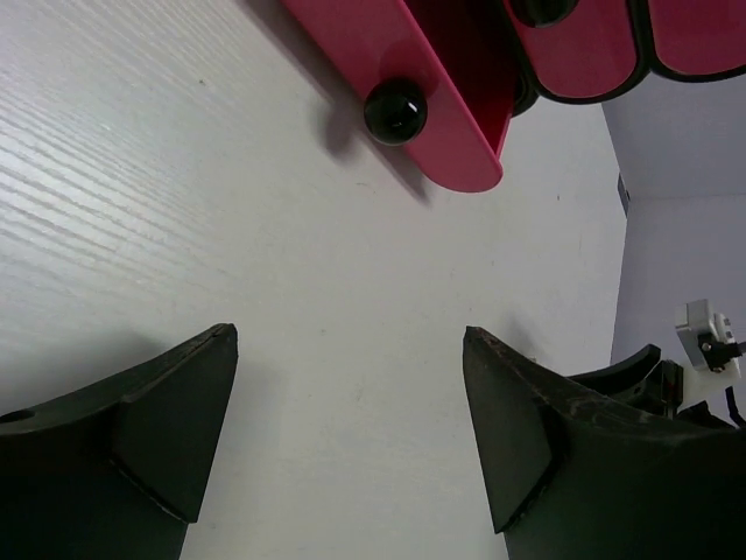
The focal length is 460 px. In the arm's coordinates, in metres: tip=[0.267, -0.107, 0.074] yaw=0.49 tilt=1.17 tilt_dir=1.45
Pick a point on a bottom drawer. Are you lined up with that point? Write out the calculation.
Bottom drawer: at (396, 70)
Going straight down, the gripper lands at: (225, 322)
Error right in the picture ≈ 0.064 m
Error up in the picture ≈ 0.113 m
Picture right, in the arm's axes = (cos(yaw), sin(yaw)) = (cos(0.49), sin(0.49)) = (0.882, 0.471)
Picture up, in the arm's axes = (-sin(yaw), cos(yaw)) = (-0.471, 0.882)
Move = error right · picture right + error up · picture up = 0.064 · (0.882, 0.471) + 0.113 · (-0.471, 0.882) = (0.003, 0.130) m
Target = tip + move = (0.267, -0.107) + (0.003, 0.130) = (0.270, 0.023) m
Length of the move = √(0.003² + 0.130²) = 0.130 m
Lined up (within 0.02 m)? 0.130 ≥ 0.02, so no
